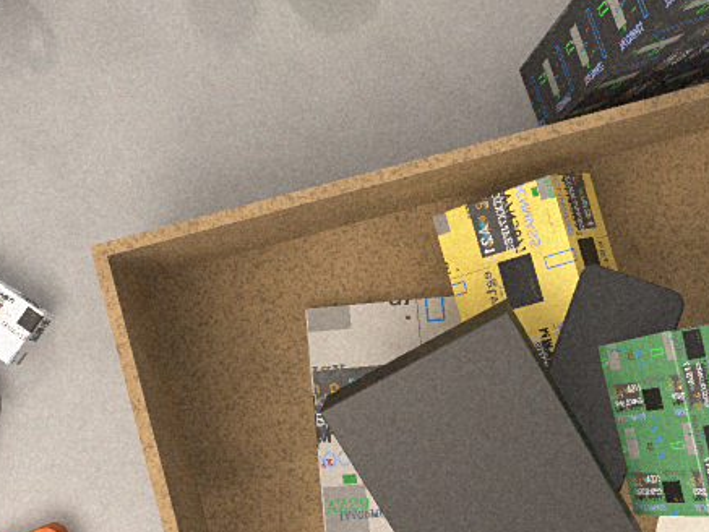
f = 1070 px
(1) Order pixel (573, 169) and the box seen at (482, 471) by distance to the camera: which is closest?
Solution: The box seen at (482, 471).
(2) What is the distance between the camera and pixel (688, 235)? Roughly is fine.
Solution: Approximately 34 inches.
(3) need distance the box seen at (482, 471) to pixel (555, 237)
Roughly is fine.
Solution: Approximately 7 inches.
(4) what is distance of pixel (604, 91) to the camera
Roughly is fine.
Solution: Approximately 29 inches.
(5) How far from the camera would you say pixel (662, 274) is? Roughly is fine.
Solution: Approximately 34 inches.
